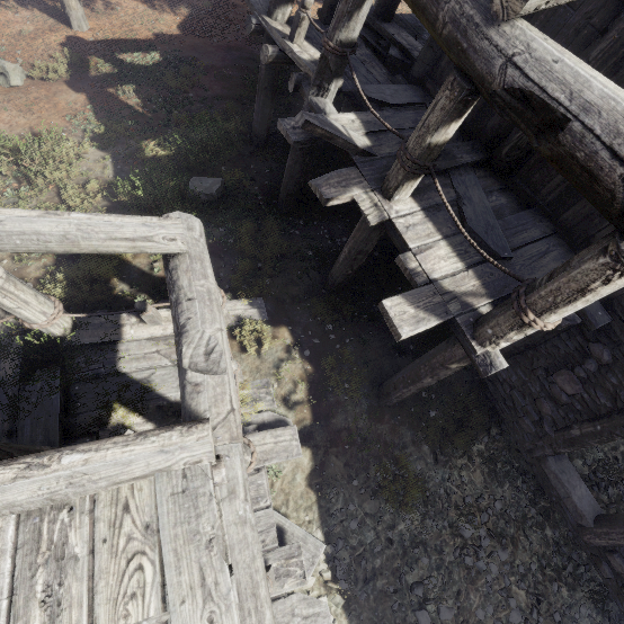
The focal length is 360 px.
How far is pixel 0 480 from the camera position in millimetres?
2408

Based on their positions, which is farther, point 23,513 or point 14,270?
point 14,270

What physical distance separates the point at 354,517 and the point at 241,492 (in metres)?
3.78

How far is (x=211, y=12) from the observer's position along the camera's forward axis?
1236cm

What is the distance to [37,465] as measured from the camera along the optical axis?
2523 mm

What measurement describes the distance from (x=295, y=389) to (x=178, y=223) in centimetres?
343

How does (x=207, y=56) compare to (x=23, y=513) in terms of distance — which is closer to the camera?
(x=23, y=513)

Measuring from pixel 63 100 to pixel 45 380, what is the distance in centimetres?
777

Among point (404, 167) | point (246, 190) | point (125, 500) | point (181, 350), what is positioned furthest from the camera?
point (246, 190)

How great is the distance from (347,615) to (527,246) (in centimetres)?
621

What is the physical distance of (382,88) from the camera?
6.16 metres

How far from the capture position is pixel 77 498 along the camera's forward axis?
260cm

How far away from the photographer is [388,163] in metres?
5.31

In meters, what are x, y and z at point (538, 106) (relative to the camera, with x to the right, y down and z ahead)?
(1.88, -1.70, 2.95)

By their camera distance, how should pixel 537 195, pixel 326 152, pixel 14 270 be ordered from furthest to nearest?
pixel 326 152
pixel 14 270
pixel 537 195

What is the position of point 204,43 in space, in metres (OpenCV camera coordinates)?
(-3.39, -8.49, 11.40)

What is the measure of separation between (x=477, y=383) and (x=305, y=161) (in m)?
5.51

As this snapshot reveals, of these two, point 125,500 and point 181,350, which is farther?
point 181,350

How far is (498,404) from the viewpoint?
6.96m

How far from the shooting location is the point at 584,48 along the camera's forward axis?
14.4ft

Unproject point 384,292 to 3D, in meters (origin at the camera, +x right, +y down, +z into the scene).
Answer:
(1.48, -0.40, 7.28)

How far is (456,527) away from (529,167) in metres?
6.18

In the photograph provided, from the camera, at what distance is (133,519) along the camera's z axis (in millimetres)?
2628
